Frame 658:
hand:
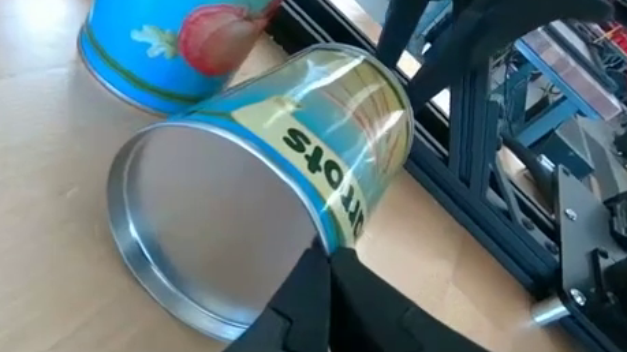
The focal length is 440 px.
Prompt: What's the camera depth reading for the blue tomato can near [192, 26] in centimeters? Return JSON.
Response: {"estimate_cm": 15.0}

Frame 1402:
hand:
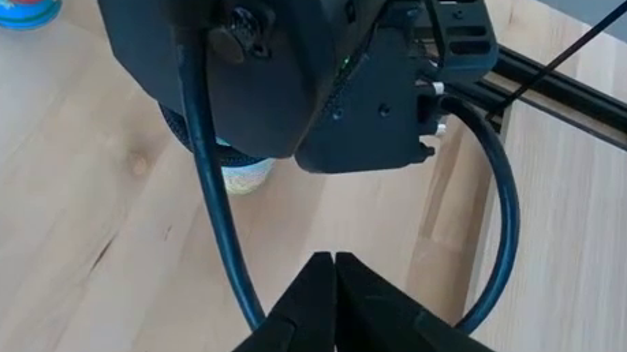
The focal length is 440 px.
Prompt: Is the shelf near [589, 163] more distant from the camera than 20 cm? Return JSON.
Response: {"estimate": true}

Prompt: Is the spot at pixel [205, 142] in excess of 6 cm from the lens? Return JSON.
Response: {"estimate": true}

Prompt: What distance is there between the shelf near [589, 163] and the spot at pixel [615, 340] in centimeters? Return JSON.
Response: {"estimate_cm": 16.1}

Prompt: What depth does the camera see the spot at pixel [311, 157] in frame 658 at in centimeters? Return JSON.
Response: {"estimate_cm": 10.9}

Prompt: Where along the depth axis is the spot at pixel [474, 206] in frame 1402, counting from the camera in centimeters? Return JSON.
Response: {"estimate_cm": 43.4}

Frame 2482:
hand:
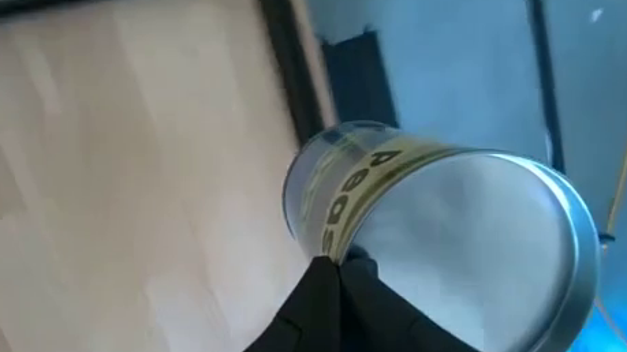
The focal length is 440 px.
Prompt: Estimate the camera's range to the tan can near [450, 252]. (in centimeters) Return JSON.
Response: {"estimate_cm": 12.1}

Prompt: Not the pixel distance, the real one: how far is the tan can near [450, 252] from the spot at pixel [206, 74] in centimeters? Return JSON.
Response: {"estimate_cm": 24.1}

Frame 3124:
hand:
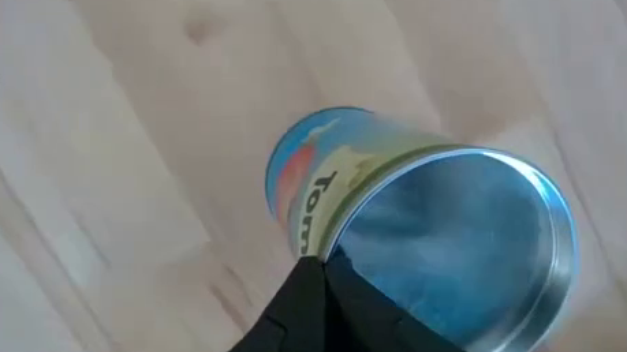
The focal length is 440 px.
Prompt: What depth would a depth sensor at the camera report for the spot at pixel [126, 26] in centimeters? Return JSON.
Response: {"estimate_cm": 23.1}

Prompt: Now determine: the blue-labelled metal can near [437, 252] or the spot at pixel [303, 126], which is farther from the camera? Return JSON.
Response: {"estimate": "spot at pixel [303, 126]"}

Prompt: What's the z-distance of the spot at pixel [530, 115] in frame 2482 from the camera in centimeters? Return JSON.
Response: {"estimate_cm": 167.7}

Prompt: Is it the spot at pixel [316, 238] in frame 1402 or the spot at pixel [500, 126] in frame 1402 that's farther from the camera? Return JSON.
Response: {"estimate": "spot at pixel [500, 126] in frame 1402"}

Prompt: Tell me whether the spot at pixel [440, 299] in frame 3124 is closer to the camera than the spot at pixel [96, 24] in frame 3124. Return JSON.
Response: {"estimate": true}

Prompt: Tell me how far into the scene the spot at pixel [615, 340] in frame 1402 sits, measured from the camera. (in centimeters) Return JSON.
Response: {"estimate_cm": 36.4}

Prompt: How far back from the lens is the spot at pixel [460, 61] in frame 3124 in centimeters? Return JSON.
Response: {"estimate_cm": 22.6}

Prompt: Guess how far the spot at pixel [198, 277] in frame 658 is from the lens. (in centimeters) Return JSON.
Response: {"estimate_cm": 13.2}

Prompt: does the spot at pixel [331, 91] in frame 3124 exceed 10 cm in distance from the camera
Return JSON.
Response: {"estimate": true}

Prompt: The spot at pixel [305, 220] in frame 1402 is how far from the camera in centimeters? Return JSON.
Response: {"estimate_cm": 38.3}

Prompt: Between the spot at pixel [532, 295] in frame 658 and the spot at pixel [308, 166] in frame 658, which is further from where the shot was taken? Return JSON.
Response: {"estimate": "spot at pixel [532, 295] in frame 658"}

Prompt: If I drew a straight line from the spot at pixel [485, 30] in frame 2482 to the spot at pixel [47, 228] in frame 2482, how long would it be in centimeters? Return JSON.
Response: {"estimate_cm": 155.1}

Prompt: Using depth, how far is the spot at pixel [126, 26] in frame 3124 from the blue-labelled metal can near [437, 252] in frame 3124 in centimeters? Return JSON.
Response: {"estimate_cm": 19.4}

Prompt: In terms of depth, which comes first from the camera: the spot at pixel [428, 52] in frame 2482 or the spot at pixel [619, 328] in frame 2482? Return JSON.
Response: {"estimate": "spot at pixel [428, 52] in frame 2482"}

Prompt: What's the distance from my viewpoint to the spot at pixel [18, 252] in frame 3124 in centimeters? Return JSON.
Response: {"estimate_cm": 26.1}

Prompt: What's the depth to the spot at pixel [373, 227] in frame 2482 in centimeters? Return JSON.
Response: {"estimate_cm": 11.5}

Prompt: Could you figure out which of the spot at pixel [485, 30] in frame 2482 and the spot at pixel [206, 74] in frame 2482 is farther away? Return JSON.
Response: {"estimate": "spot at pixel [485, 30] in frame 2482"}

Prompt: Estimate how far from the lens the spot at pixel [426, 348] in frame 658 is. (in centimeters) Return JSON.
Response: {"estimate_cm": 6.1}

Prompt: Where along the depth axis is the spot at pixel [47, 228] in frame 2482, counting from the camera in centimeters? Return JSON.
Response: {"estimate_cm": 28.0}

